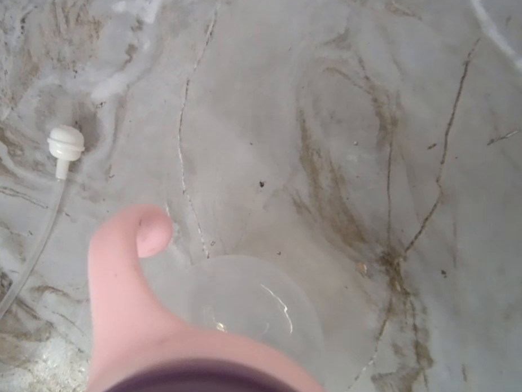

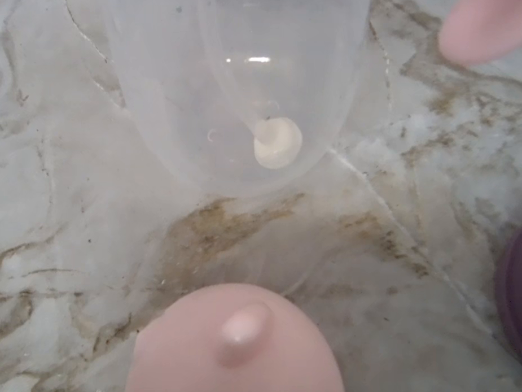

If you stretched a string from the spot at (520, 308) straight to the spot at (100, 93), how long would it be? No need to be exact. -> approx 18 centimetres
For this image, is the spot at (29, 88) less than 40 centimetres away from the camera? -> Yep
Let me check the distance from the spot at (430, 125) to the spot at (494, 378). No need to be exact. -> 9 centimetres
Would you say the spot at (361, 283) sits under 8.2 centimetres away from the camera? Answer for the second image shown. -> Nope
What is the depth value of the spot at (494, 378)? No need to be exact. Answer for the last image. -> About 13 centimetres from the camera.
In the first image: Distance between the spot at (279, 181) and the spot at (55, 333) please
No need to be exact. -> About 15 centimetres, straight-line.
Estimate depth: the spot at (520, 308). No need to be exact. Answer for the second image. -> It's roughly 13 centimetres from the lens.
